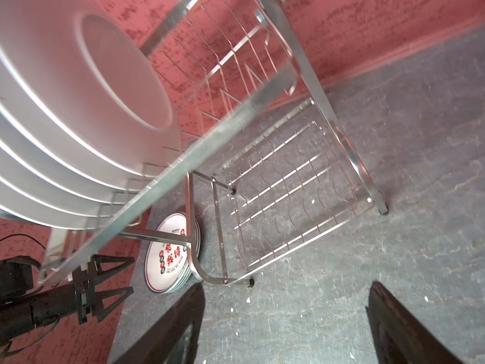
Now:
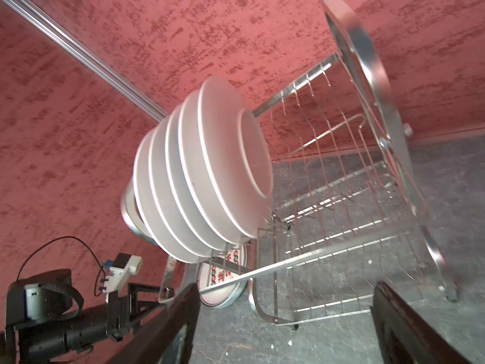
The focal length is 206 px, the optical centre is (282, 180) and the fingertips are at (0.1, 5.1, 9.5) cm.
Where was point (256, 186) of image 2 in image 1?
[130, 111]
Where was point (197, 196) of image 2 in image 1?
[14, 115]
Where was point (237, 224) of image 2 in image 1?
[103, 155]
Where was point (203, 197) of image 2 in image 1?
[28, 116]
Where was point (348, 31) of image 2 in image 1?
out of view
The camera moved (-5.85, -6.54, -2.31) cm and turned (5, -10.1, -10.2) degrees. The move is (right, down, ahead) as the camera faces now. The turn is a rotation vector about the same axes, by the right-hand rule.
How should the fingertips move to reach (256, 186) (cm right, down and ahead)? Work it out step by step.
In image 1: (130, 111)
Lens distortion: small
With the camera's turn undone = (130, 111) rotated by (-5, 10.1, 10.2) degrees = (194, 117)
Parallax in y = 117 - 186 = -69 px
Pixels from centre = 117 - 180 = -63 px
Depth = (focal length · move down - pixels from centre · move ahead) / parallax = (206 · (-6.54) - (-63) · (-2.31)) / (-69) = (-1347.24 - 145.53) / (-69) = -1492.77 / (-69) = 21.6 cm
Right of the camera = (x - centre x) · depth / focal length = (256 - 282) · 21.6 / 206 = -2.7 cm
Down from the camera = (y - centre y) · depth / focal length = (186 - 180) · 21.6 / 206 = 0.6 cm
From the fingertips = (right, down, depth) - fingertips = (-2.7, 0.6, 21.6) - (0.1, 5.1, 9.5) = (-2.8, -4.5, 12.1) cm
Is that point where the fingertips would close? no
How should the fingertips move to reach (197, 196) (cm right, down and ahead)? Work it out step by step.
In image 1: (14, 115)
Lens distortion: small
With the camera's turn undone = (14, 115) rotated by (-5, 10.1, 10.2) degrees = (110, 109)
Parallax in x = 110 - 197 = -87 px
Pixels from centre = 110 - 282 = -172 px
Depth = (focal length · move right - pixels from centre · move ahead) / parallax = (206 · (-5.85) - (-172) · (-2.31)) / (-87) = (-1205.1 - 397.32) / (-87) = -1602.42 / (-87) = 18.4 cm
Right of the camera = (x - centre x) · depth / focal length = (197 - 282) · 18.4 / 206 = -7.6 cm
Down from the camera = (y - centre y) · depth / focal length = (196 - 180) · 18.4 / 206 = 1.4 cm
From the fingertips = (right, down, depth) - fingertips = (-7.6, 1.4, 18.4) - (0.1, 5.1, 9.5) = (-7.7, -3.7, 8.9) cm
Is that point where the fingertips would close? no
